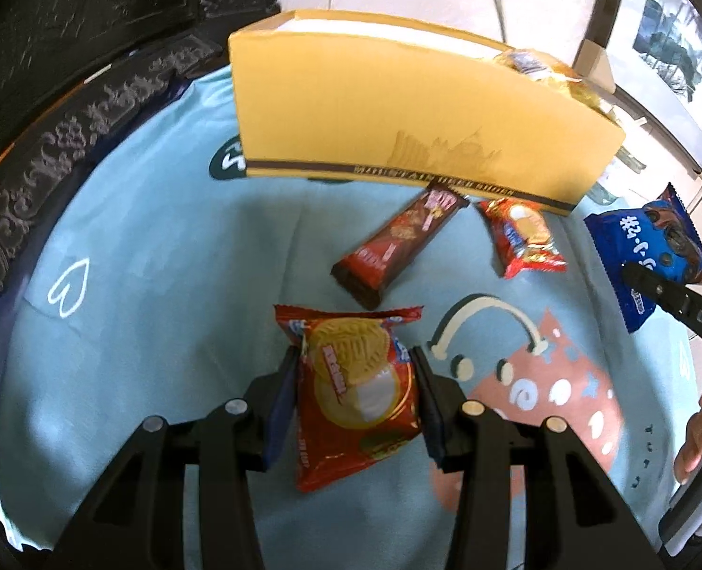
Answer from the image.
Between the spot at [312, 37] and the spot at [264, 401], the lens is nearest to the spot at [264, 401].
The spot at [290, 230] sits 192 mm from the camera.
From the lens, the spot at [565, 344] is about 160 mm away.
In this image, the depth of the spot at [314, 202] is roughly 209 mm.
